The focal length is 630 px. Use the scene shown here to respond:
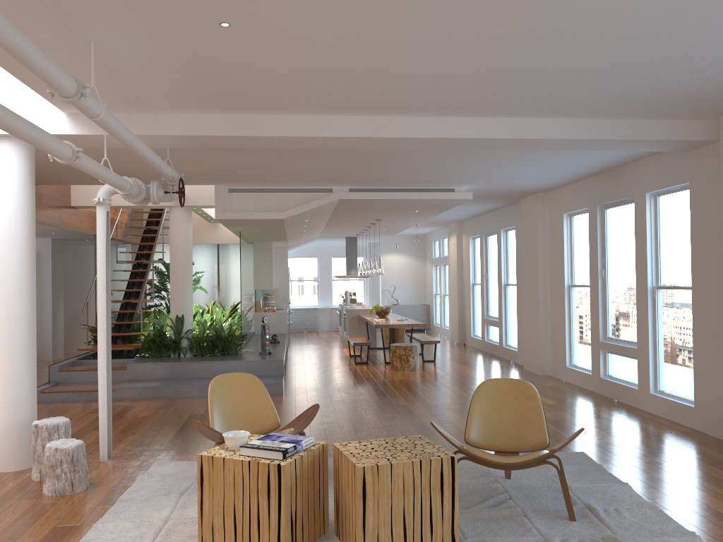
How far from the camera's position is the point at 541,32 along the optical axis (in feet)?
11.3

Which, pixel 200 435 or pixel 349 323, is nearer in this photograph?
pixel 200 435

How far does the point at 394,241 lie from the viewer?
702 inches

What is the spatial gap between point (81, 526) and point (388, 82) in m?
3.41

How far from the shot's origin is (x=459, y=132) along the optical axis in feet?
17.1

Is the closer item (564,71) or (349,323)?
(564,71)

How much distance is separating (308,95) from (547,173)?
13.2ft

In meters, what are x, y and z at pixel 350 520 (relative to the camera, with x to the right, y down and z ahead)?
(-0.06, 1.30, 3.27)

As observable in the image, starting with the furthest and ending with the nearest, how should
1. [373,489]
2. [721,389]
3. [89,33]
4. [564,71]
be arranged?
[721,389], [564,71], [89,33], [373,489]

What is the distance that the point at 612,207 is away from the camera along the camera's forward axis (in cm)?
751

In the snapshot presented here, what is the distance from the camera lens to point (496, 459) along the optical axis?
12.3 feet

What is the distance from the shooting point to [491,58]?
3.84 metres

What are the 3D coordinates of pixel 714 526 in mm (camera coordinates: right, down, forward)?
(2039, 1476, 3621)

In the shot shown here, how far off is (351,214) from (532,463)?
691 cm

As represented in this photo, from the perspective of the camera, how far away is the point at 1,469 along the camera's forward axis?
16.0ft

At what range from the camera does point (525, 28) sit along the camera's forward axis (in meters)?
3.38

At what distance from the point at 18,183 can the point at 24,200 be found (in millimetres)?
137

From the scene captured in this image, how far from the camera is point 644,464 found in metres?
4.83

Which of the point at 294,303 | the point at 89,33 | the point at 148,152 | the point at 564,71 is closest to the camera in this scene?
the point at 89,33

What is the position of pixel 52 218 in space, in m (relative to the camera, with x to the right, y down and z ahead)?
(-4.09, -0.70, 8.29)

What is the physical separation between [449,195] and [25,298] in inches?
209

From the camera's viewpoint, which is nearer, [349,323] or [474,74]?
[474,74]

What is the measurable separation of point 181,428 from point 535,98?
4490 millimetres
